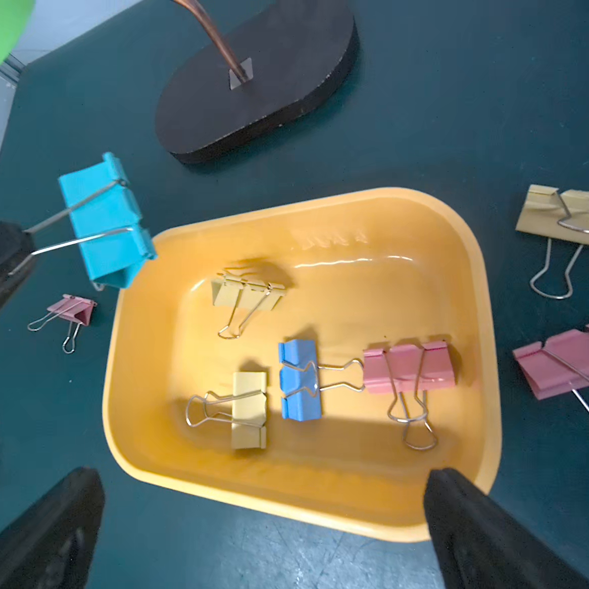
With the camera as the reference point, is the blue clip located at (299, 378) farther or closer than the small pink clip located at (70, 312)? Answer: closer
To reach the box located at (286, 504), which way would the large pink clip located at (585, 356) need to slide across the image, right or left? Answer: left
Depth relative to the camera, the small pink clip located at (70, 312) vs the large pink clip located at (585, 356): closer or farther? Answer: farther
